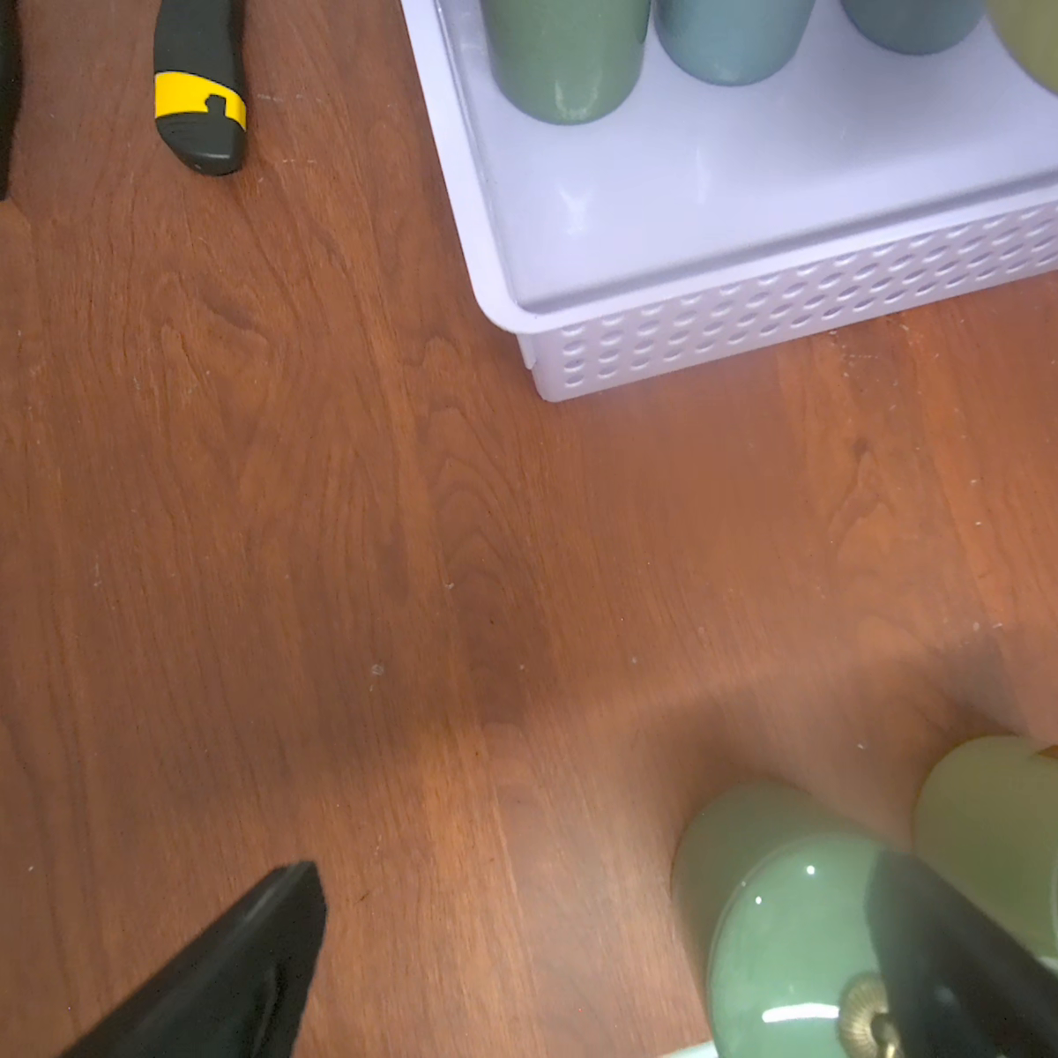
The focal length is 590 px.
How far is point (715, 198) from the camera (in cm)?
29.0
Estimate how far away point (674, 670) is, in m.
0.258
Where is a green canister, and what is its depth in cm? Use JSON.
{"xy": [563, 46], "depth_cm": 25.8}
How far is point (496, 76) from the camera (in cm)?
29.1
